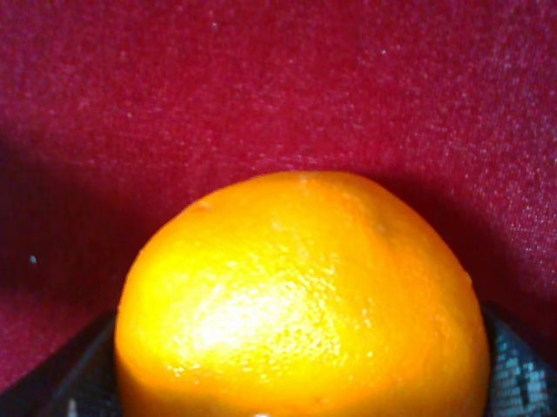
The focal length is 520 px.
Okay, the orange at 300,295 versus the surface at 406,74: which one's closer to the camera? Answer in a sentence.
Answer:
The orange at 300,295 is nearer the lens.
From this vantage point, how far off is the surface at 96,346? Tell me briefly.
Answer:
105 mm or so.
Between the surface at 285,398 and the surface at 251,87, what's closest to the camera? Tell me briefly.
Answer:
Should be the surface at 285,398.
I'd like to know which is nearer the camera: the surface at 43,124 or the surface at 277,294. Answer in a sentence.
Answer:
The surface at 277,294 is closest.
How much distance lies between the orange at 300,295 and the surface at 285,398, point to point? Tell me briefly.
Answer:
roughly 16 mm
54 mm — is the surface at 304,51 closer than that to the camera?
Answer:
No
